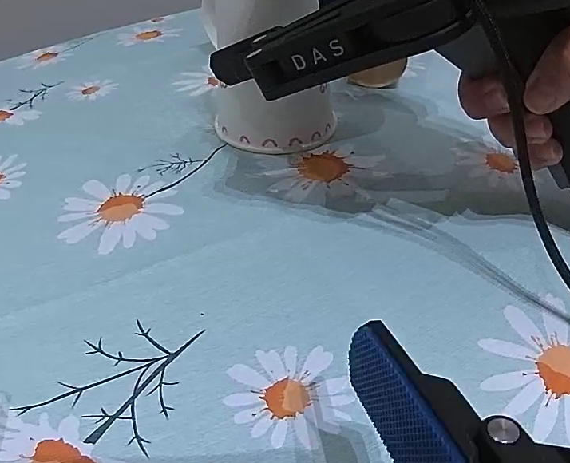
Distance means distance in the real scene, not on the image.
(1) Let me check the distance from the point at column 68, row 17 to the point at column 25, row 86. Tell me briefly.
Solution: Roughly 633 millimetres in a straight line.
(2) Could you check which is nearer to the camera, the point at column 68, row 17 or the point at column 416, row 321? Answer in a sentence.
Solution: The point at column 416, row 321 is nearer the lens.
(3) the point at column 97, row 341 vs the point at column 442, row 255, which is further away
Answer in a sentence.
Solution: The point at column 442, row 255 is deeper.
